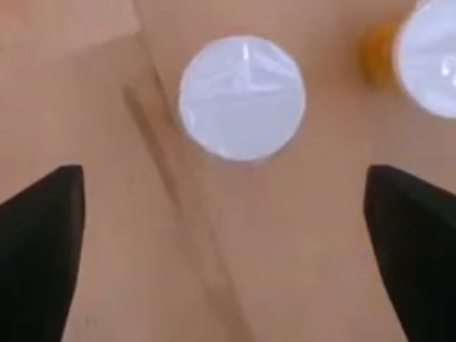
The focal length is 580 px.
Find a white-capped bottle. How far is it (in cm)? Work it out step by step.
Location: (241, 98)
Opposite edges: (180, 98), (304, 98)
Size in pixels = 304 - 180 = 124 px
Actual size: about 4.3 cm
Distance = focal length * actual size / size in pixels = 580 * 4.3 / 124 = 20.1 cm
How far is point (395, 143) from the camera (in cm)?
26.7
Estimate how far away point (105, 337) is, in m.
0.280
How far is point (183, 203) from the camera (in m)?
0.274
